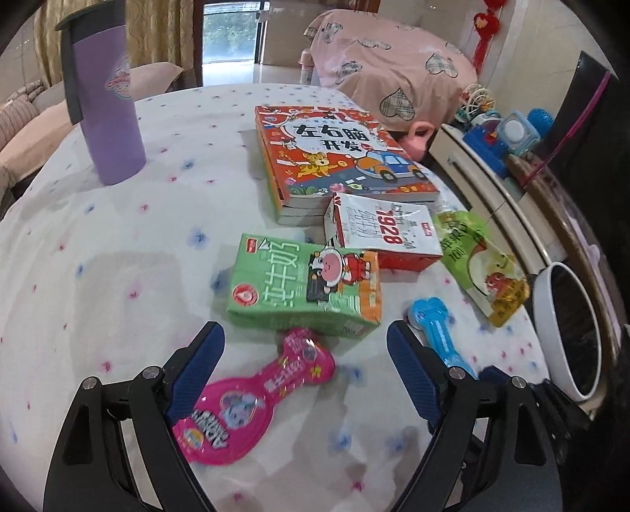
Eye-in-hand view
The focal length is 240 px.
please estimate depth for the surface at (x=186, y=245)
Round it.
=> 17 cm
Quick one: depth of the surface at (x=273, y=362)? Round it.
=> 13 cm
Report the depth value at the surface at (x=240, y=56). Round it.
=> 238 cm
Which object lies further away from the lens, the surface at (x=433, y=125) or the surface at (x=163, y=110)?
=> the surface at (x=433, y=125)
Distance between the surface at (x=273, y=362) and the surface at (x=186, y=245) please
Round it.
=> 10 cm
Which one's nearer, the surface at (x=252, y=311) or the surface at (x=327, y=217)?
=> the surface at (x=252, y=311)
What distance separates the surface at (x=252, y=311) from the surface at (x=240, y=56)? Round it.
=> 368 cm
